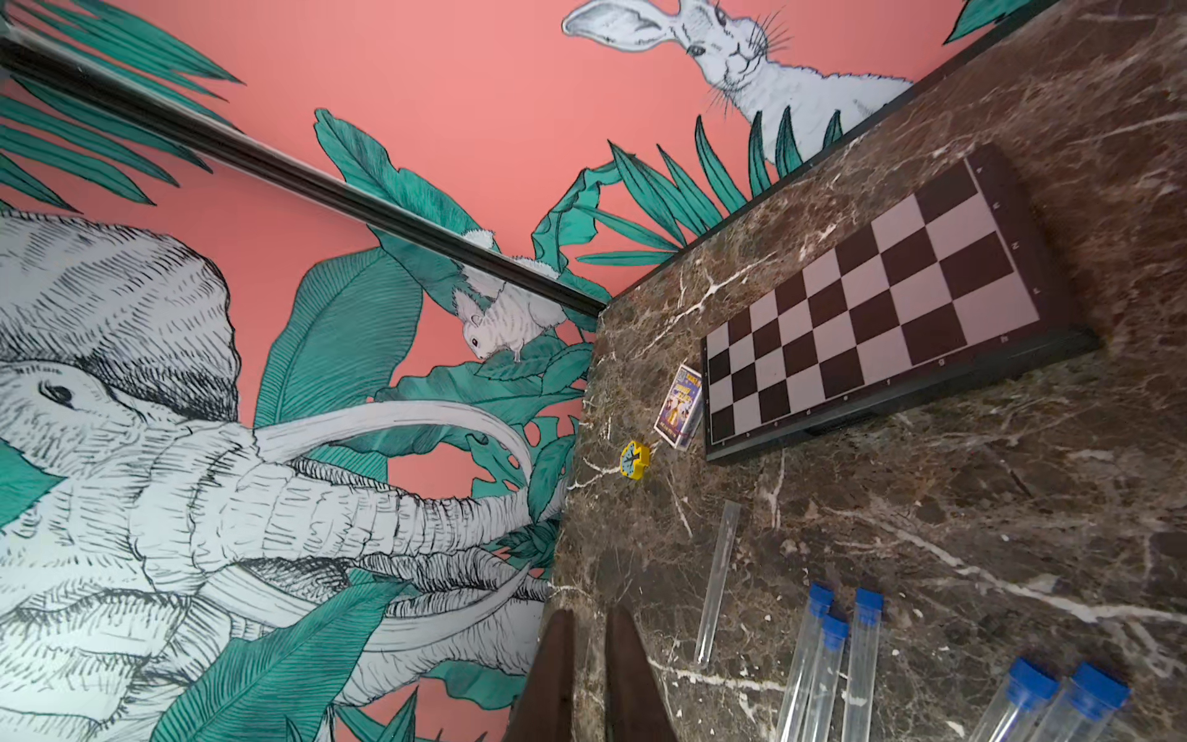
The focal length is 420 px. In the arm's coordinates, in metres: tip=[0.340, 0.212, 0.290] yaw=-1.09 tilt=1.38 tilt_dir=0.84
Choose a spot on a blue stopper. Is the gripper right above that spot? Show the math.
Blue stopper: pixel (1032, 689)
Where the gripper would land: (1106, 696)
Offset right in the picture ≈ -0.023 m
Offset up in the picture ≈ 0.004 m
Picture right, in the arm's axes = (cos(yaw), sin(yaw)) = (cos(-1.09), sin(-1.09)) = (0.462, -0.887)
Picture up, in the arm's axes = (-sin(yaw), cos(yaw)) = (0.887, 0.462)
Move = offset right × picture right + offset up × picture up = -0.023 × (0.462, -0.887) + 0.004 × (0.887, 0.462) = (-0.007, 0.022) m
Goal = tip + move = (0.340, 0.212) + (-0.007, 0.022) = (0.333, 0.234) m
Distance to move = √((-0.007)² + 0.022²) = 0.023 m
Lined up (within 0.02 m)? 0.023 ≥ 0.02, so no
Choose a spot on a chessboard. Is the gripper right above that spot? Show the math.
Chessboard: pixel (933, 307)
Where the gripper would land: (1106, 696)
Offset right in the picture ≈ 0.043 m (as if seen from straight overhead; perspective puts the point's pixel left of the landing spot)
Offset up in the picture ≈ 0.195 m
Picture right, in the arm's axes = (cos(yaw), sin(yaw)) = (cos(-1.09), sin(-1.09)) = (0.462, -0.887)
Picture up, in the arm's axes = (-sin(yaw), cos(yaw)) = (0.887, 0.462)
Move = offset right × picture right + offset up × picture up = 0.043 × (0.462, -0.887) + 0.195 × (0.887, 0.462) = (0.193, 0.052) m
Goal = tip + move = (0.340, 0.212) + (0.193, 0.052) = (0.533, 0.264) m
Distance to move = √(0.193² + 0.052²) = 0.200 m
Lined up (within 0.02 m)? 0.200 ≥ 0.02, so no
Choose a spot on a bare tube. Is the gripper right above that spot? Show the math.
Bare tube: pixel (731, 511)
Where the gripper would land: (1106, 696)
Offset right in the picture ≈ -0.187 m
Offset up in the picture ≈ 0.156 m
Picture right, in the arm's axes = (cos(yaw), sin(yaw)) = (cos(-1.09), sin(-1.09)) = (0.462, -0.887)
Picture up, in the arm's axes = (-sin(yaw), cos(yaw)) = (0.887, 0.462)
Move = offset right × picture right + offset up × picture up = -0.187 × (0.462, -0.887) + 0.156 × (0.887, 0.462) = (0.052, 0.238) m
Goal = tip + move = (0.340, 0.212) + (0.052, 0.238) = (0.392, 0.450) m
Distance to move = √(0.052² + 0.238²) = 0.244 m
Lined up (within 0.02 m)? 0.244 ≥ 0.02, so no
